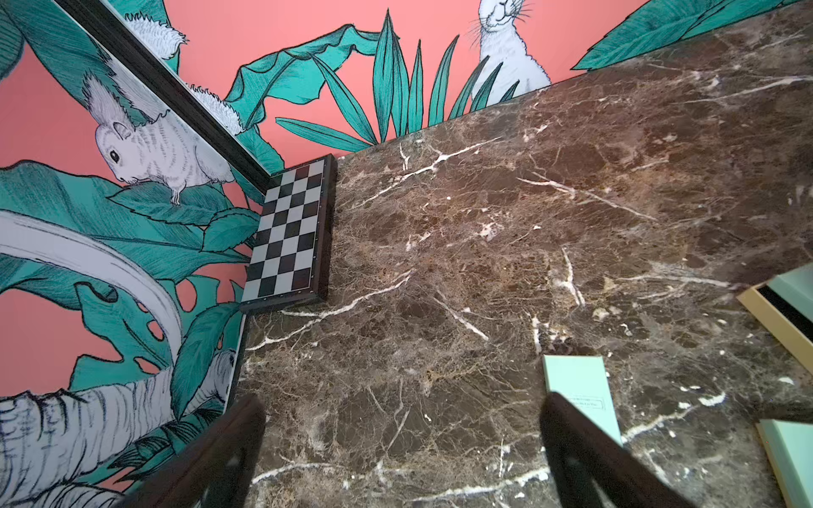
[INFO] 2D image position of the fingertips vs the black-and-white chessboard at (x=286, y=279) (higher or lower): lower
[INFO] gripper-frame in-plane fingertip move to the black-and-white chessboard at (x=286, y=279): 179 mm to the left and 161 mm down
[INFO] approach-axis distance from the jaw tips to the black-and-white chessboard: 320 mm
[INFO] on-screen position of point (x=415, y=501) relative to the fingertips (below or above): below
